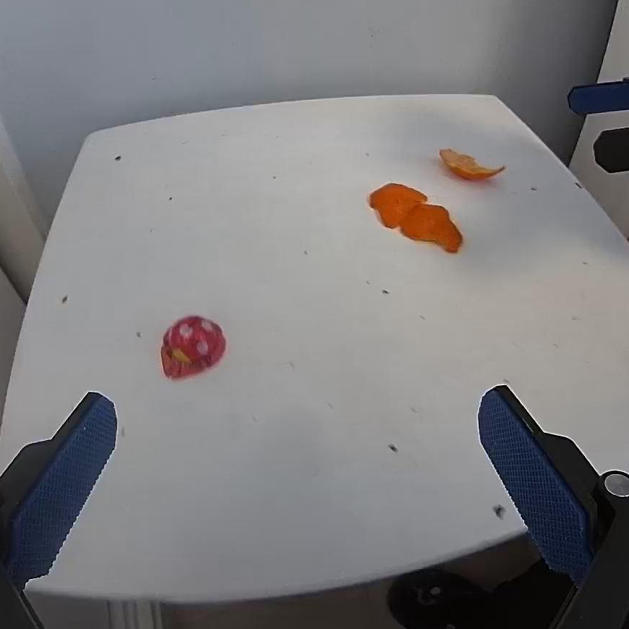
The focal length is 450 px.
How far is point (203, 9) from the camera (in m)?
0.30
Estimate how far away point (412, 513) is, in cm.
14.9
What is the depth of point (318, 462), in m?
0.17
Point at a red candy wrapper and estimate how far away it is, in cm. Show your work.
Pixel: (192, 347)
Endpoints: (160, 353), (224, 337)
Apparent span = √((224 − 160)² + (353 − 337)²) = 66 px
Real span ≈ 3.1 cm
Distance = focal length × real span ÷ apparent span = 450 × 3.1 ÷ 66 = 21.1 cm
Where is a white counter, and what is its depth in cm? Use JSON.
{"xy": [336, 451], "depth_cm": 16.8}
